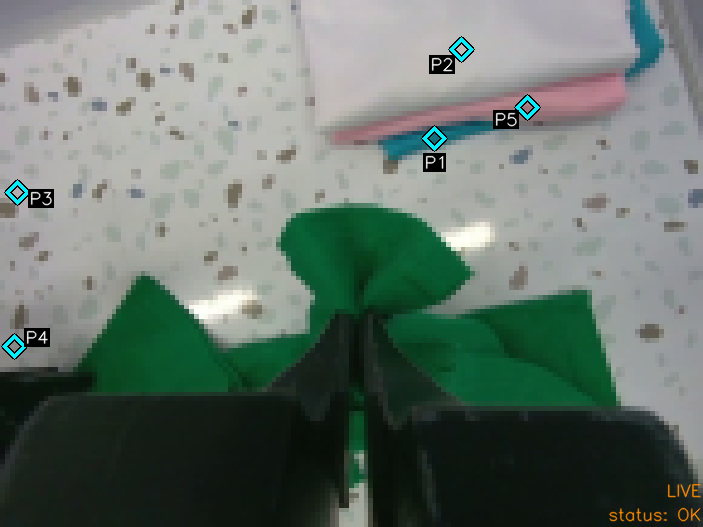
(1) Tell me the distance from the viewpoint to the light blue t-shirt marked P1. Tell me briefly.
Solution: 360 mm.
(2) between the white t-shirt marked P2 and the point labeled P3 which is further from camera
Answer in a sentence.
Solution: My answer is the point labeled P3.
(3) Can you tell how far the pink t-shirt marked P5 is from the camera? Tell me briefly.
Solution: Close to 331 mm.
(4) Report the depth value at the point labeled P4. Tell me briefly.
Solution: 390 mm.
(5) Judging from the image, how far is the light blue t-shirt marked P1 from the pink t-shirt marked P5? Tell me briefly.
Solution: Just about 75 mm.
